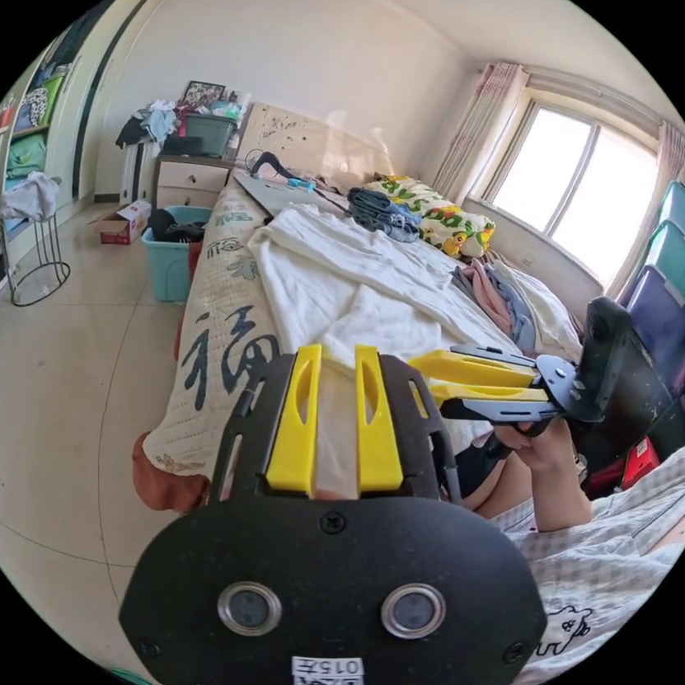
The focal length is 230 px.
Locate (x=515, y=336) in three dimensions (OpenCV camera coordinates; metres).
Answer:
(0.539, -0.018, 0.605)

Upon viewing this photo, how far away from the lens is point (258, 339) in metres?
0.234

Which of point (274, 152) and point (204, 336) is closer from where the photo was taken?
point (204, 336)

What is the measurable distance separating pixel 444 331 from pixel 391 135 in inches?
125.37

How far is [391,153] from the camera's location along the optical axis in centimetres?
235.8

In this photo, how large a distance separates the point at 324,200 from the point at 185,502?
5.247 feet

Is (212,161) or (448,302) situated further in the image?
(212,161)

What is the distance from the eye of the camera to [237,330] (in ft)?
0.783

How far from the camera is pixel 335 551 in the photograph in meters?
0.040

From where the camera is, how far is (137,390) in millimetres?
598

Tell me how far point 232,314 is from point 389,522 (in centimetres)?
26.5

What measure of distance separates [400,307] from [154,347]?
924 millimetres

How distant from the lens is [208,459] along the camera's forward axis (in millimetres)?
205

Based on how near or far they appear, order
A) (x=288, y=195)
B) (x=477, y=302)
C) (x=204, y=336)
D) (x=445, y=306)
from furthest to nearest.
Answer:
1. (x=288, y=195)
2. (x=477, y=302)
3. (x=445, y=306)
4. (x=204, y=336)

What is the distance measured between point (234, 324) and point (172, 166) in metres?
2.051

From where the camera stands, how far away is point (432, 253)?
3.954 feet

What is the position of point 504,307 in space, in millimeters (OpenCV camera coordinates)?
(565, -123, 692)

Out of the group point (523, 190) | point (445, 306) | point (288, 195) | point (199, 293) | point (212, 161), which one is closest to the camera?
point (199, 293)

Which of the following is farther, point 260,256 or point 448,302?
point 448,302

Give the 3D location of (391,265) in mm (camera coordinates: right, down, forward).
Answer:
(118, -182, 528)

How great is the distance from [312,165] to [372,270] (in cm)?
246.6

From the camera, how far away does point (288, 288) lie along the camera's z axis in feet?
0.990

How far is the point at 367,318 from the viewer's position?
29.9 centimetres
